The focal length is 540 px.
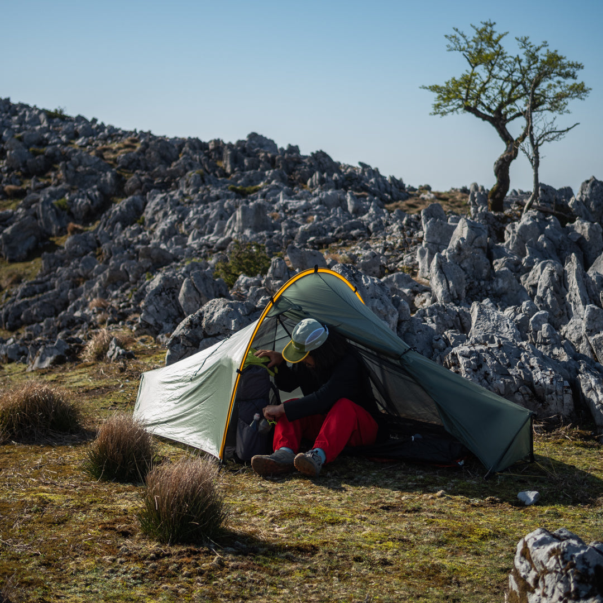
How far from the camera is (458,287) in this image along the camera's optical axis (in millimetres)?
14641

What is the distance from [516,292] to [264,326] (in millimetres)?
9406

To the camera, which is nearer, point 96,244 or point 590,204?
point 590,204

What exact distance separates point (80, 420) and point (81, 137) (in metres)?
68.7

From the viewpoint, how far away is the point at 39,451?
277 inches

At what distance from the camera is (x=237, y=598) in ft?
11.6

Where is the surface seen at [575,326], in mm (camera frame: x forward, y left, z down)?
(10414, -5292, 490)

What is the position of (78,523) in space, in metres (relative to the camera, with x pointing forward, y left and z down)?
(4.66, 1.92, 1.92)

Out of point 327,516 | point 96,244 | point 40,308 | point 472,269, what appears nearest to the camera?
point 327,516

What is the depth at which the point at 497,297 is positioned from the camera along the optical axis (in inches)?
588

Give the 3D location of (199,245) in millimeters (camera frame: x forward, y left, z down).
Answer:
(31875, 6014, -3312)

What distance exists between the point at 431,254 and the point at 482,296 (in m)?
4.08

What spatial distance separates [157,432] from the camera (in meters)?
7.96

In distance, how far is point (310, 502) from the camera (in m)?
5.38

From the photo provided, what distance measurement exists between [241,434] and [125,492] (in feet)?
5.46

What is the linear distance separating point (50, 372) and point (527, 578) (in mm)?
13551

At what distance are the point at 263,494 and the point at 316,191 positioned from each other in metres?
36.2

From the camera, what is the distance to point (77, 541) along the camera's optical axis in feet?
14.0

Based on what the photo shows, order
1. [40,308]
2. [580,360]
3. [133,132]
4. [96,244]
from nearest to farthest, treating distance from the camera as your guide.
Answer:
[580,360] → [40,308] → [96,244] → [133,132]

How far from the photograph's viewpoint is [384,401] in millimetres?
7746

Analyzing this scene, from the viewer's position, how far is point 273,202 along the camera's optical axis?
40.5m

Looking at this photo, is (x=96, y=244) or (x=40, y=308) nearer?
(x=40, y=308)

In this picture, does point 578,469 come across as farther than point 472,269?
No
